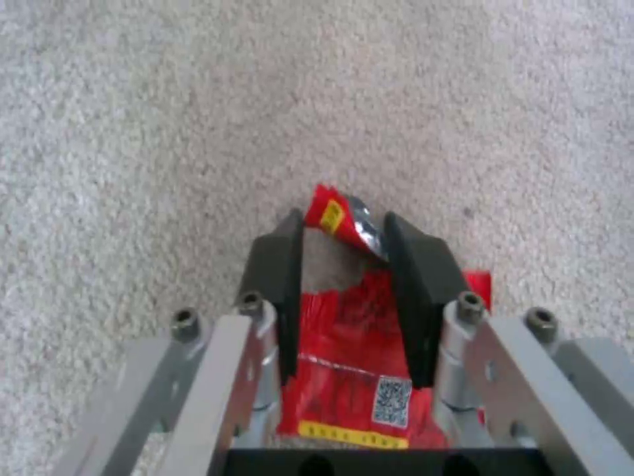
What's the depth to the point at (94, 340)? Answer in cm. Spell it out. twelve centimetres
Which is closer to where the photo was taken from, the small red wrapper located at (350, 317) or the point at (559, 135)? the small red wrapper located at (350, 317)
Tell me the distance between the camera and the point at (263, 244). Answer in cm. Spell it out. ten centimetres
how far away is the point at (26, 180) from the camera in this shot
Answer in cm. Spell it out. twelve centimetres
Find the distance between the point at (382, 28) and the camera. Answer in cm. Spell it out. fourteen centimetres
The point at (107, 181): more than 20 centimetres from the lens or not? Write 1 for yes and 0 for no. 0
